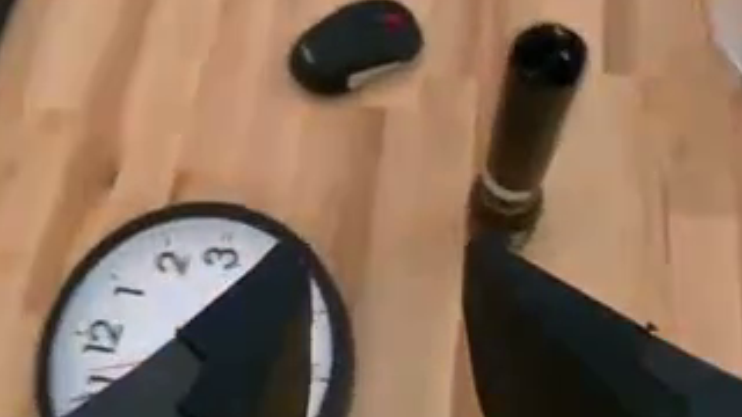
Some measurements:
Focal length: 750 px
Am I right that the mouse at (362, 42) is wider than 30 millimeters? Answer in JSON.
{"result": true}

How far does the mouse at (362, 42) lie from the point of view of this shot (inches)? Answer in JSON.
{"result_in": 22.9}

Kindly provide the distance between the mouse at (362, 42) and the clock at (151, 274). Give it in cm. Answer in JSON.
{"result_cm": 23.4}

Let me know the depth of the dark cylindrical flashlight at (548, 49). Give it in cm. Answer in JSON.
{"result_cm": 35.9}

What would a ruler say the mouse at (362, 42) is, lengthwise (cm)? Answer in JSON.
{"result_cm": 10.7}

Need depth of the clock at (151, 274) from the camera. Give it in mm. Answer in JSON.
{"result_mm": 524}

